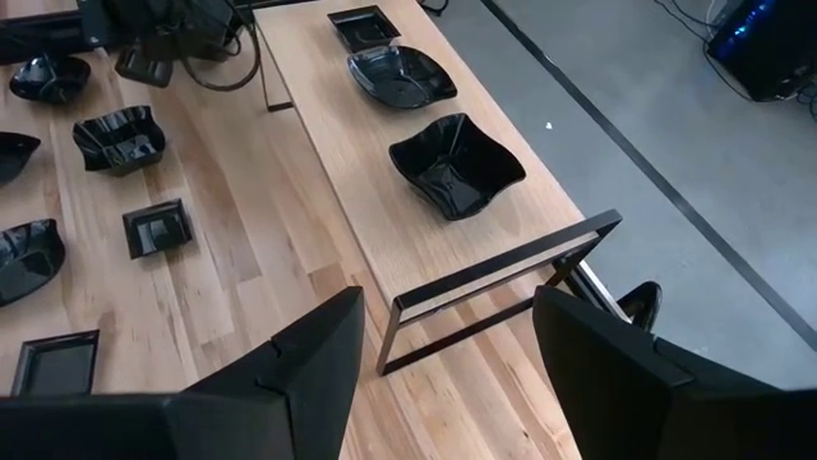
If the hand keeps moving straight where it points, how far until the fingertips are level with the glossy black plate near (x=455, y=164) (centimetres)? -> The glossy black plate near (x=455, y=164): 27cm.
